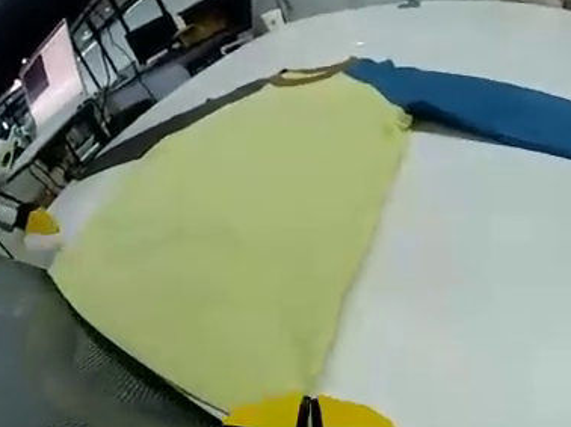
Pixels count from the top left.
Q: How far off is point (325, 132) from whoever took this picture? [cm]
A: 29.2 centimetres
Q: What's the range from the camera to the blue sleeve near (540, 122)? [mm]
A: 201 millimetres
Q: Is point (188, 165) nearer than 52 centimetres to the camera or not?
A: yes
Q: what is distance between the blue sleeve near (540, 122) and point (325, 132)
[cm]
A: 19.9 centimetres
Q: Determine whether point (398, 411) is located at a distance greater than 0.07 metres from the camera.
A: yes
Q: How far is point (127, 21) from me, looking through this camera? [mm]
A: 4009 millimetres
